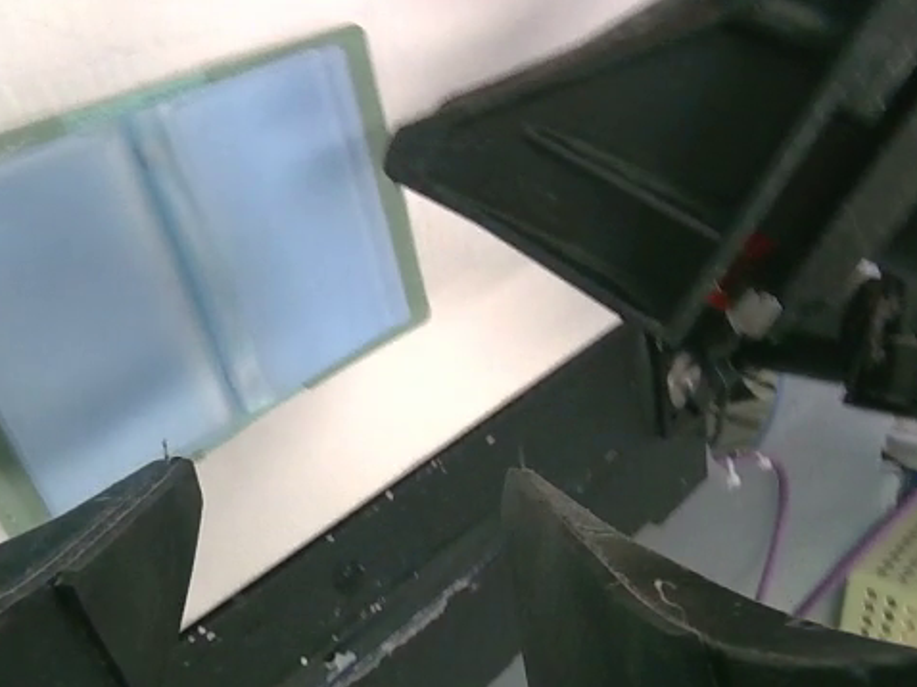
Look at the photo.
* **gripper lateral delta to the grey-green bifold card holder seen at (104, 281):** Left 6.7 centimetres
* **end effector to the grey-green bifold card holder axial:** 6.6 centimetres
